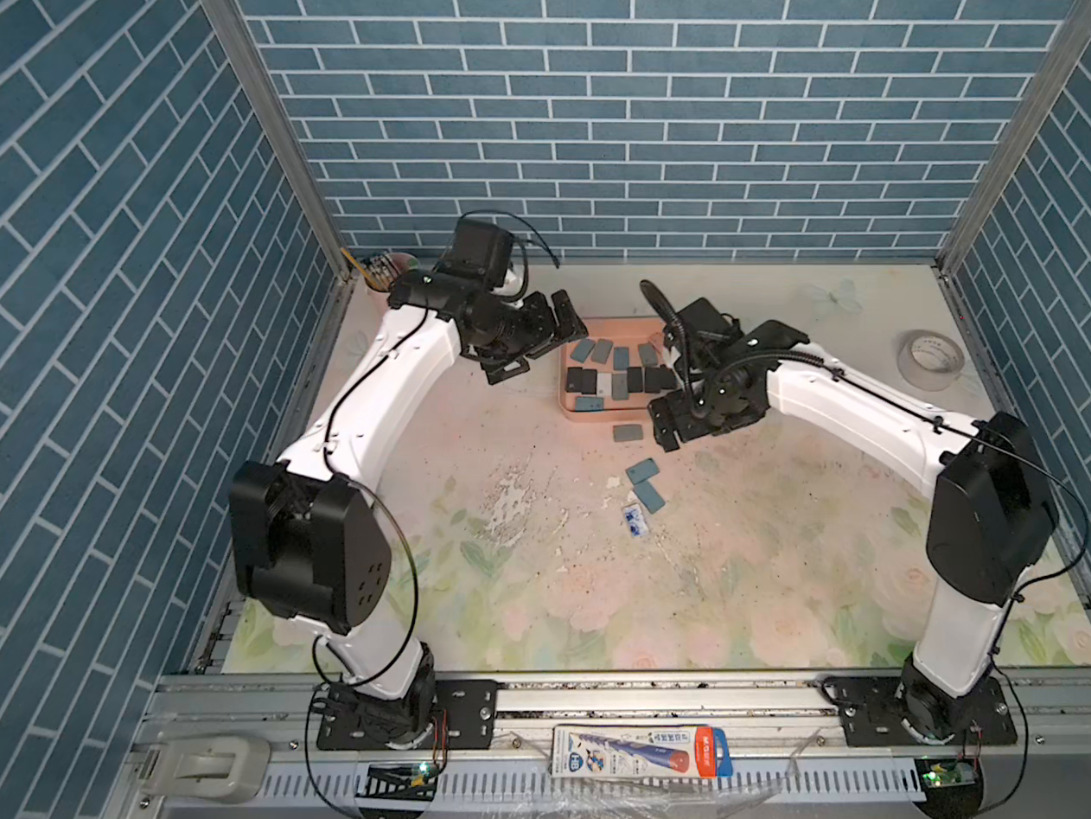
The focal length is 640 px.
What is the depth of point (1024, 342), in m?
1.057
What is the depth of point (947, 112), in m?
1.036
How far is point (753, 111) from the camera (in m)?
1.025
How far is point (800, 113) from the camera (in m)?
1.027
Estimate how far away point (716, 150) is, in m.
1.077
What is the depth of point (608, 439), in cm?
99.6
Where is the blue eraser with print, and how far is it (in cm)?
(641, 472), 95.5 cm
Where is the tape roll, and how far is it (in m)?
(933, 351), 1.106 m
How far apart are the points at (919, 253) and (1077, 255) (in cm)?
35.5
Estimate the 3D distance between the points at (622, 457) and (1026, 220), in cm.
76.7
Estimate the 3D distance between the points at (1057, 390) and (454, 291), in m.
0.913
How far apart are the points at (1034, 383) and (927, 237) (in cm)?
34.2
